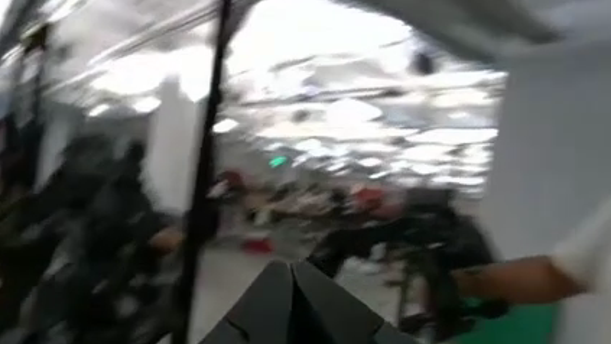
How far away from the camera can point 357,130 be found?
3.87 metres

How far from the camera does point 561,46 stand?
3.24 meters

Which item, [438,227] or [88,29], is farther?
[88,29]

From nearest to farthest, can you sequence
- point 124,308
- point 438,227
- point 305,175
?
point 124,308 → point 438,227 → point 305,175

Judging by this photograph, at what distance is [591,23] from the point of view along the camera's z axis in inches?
120.97

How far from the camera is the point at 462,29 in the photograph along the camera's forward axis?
3.38 m

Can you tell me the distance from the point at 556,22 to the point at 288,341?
352.4cm

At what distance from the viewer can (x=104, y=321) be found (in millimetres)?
443

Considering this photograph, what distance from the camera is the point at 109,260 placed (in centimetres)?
45.9

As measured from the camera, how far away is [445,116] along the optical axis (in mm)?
3671

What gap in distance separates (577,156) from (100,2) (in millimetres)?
3459

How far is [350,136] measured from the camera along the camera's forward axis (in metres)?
3.91

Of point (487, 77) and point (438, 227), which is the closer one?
point (438, 227)

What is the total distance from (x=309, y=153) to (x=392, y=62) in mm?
962

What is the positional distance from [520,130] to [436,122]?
59.9 cm

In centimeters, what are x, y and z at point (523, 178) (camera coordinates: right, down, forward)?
(144.8, 5.1, 329.7)

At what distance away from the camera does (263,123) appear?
389.1cm

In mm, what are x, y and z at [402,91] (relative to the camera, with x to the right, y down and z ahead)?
(721, -600, 3691)

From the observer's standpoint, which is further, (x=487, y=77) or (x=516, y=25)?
(x=487, y=77)

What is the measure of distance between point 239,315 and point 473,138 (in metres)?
3.77

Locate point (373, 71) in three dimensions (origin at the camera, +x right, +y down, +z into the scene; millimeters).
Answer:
(505, -758, 3700)

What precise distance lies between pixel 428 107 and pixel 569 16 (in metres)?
1.02

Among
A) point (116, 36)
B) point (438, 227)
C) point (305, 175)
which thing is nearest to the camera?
point (438, 227)
